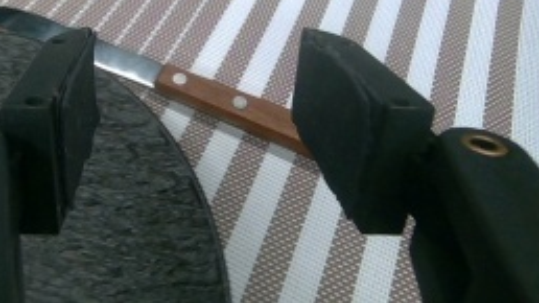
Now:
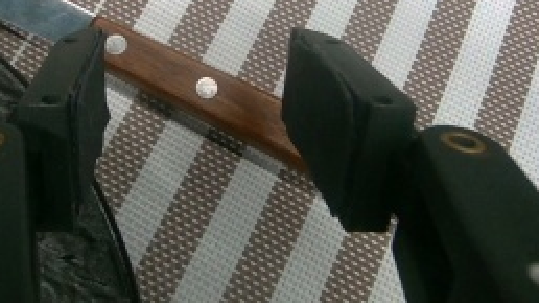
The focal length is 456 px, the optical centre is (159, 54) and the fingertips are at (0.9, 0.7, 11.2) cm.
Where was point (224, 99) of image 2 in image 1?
[253, 108]
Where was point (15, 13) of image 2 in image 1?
[113, 66]
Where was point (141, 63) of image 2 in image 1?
[196, 89]
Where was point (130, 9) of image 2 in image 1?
[187, 58]
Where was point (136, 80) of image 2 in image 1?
[194, 100]
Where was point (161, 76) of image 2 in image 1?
[210, 96]
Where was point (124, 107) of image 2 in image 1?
[185, 122]
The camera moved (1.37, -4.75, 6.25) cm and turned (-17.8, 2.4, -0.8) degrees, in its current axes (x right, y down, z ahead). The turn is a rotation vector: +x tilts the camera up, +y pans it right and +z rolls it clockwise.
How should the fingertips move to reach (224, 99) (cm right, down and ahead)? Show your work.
In image 1: (253, 108)
Lens distortion: small
With the camera's turn undone = (253, 108) rotated by (17.8, -2.4, 0.8) degrees = (234, -34)
Parallax in y = -34 − 99 = -133 px
Pixels from centre = -34 − 54 = -88 px
Depth = (focal length × move down − pixels from centre × move ahead) / parallax = (456 × (-4.75) − (-88) × 6.25) / (-133) = (-2166 − (-550)) / (-133) = -1616 / (-133) = 12.2 cm
Right of the camera = (x − centre x) × depth / focal length = (224 − 159) × 12.2 / 456 = 1.7 cm
Down from the camera = (y − centre y) × depth / focal length = (99 − 54) × 12.2 / 456 = 1.2 cm
Offset = (right, down, depth) − fingertips = (1.7, 1.2, 12.2) − (0.9, 0.7, 11.2) = (0.8, 0.5, 1.0) cm
If I closed now, would that point be between the fingertips? maybe
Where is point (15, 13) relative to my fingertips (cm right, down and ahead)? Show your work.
In image 1: (113, 66)
Lens distortion: small
With the camera's turn undone = (113, 66) rotated by (17.8, -2.4, 0.8) degrees = (92, -80)
Parallax in y = -80 − 13 = -93 px
Pixels from centre = -80 − 54 = -134 px
Depth = (focal length × move down − pixels from centre × move ahead) / parallax = (456 × (-4.75) − (-134) × 6.25) / (-93) = (-2166 − (-837.5)) / (-93) = -1328.5 / (-93) = 14.3 cm
Right of the camera = (x − centre x) × depth / focal length = (15 − 159) × 14.3 / 456 = -4.5 cm
Down from the camera = (y − centre y) × depth / focal length = (13 − 54) × 14.3 / 456 = -1.3 cm
Offset = (right, down, depth) − fingertips = (-4.5, -1.3, 14.3) − (0.9, 0.7, 11.2) = (-5.4, -2.0, 3.1) cm
If I closed now, would that point be between the fingertips? no
